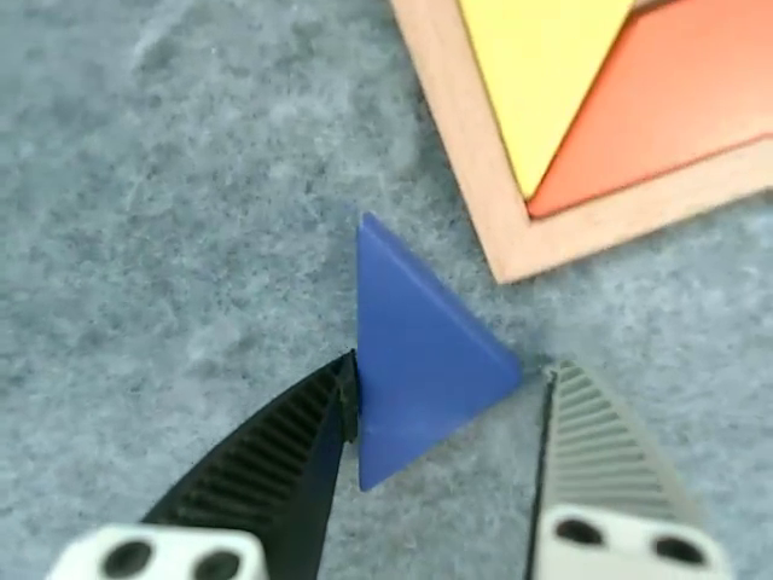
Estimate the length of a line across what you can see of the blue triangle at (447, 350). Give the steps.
Real span ≈ 3.3 cm
Edges: (356, 352), (510, 350)
Apparent span = √((510 − 356)² + (352 − 350)²) = 154 px
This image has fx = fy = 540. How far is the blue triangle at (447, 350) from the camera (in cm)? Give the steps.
Depth = focal length × real span / apparent span = 540 × 3.3 / 154 = 11.6 cm
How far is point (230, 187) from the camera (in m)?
0.108
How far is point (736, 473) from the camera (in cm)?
13.3
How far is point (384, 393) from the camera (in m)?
0.119
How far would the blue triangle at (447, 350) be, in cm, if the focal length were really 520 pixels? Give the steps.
Depth = focal length × real span / apparent span = 520 × 3.3 / 154 = 11.1 cm
